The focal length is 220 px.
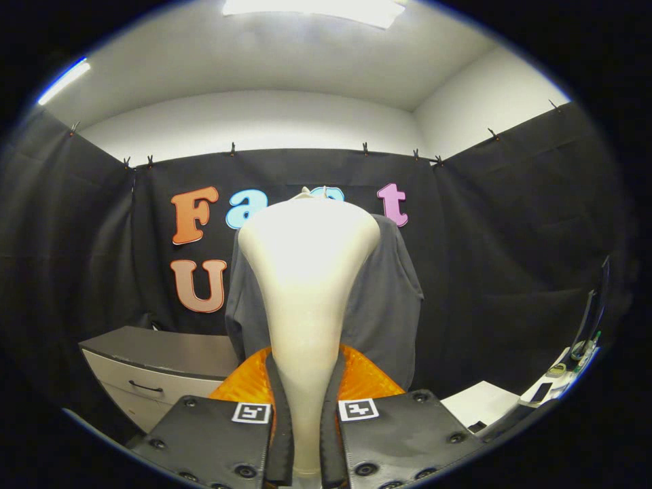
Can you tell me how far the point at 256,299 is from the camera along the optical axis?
0.455 metres

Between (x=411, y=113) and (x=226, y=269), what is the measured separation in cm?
275.4

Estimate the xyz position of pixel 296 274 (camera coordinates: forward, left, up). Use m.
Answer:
(0.122, 0.016, -0.019)

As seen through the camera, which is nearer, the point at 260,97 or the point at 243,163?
the point at 243,163

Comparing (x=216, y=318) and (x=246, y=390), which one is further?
(x=216, y=318)

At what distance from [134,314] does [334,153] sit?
5.482ft

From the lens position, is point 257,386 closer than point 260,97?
Yes

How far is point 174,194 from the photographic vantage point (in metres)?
1.098

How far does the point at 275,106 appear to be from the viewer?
1637 millimetres

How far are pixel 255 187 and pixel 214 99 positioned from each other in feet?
4.524

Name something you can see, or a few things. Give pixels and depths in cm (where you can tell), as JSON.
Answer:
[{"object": "white ceiling", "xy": [271, 61]}, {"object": "grey-topped drawer cabinet", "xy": [162, 373], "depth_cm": 34.3}]

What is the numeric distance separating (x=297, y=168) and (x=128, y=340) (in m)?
1.301

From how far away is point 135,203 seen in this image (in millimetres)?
1015

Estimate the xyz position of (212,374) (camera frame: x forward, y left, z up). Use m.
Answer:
(0.384, 0.258, -0.350)

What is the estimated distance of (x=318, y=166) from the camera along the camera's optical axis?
127.9cm

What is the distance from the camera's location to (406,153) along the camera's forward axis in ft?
4.934

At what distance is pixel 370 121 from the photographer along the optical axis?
6.256ft

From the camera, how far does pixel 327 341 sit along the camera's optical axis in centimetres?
10.9
